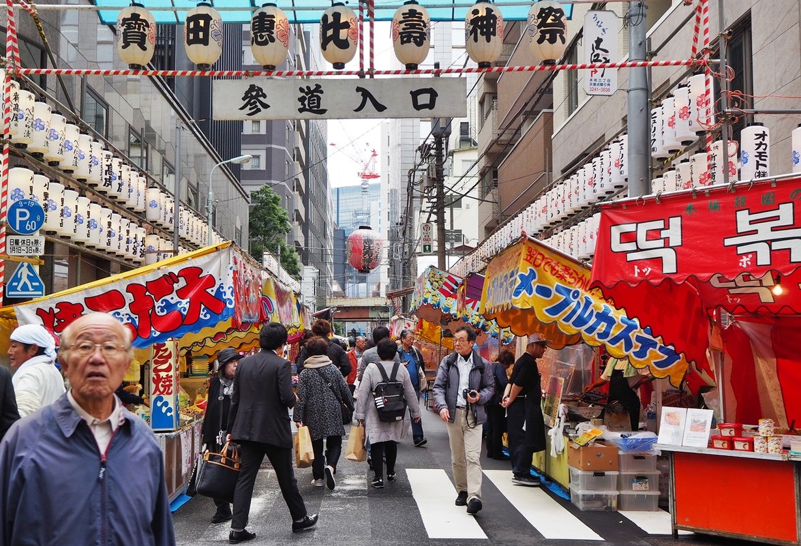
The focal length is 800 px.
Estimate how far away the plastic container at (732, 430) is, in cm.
778.5
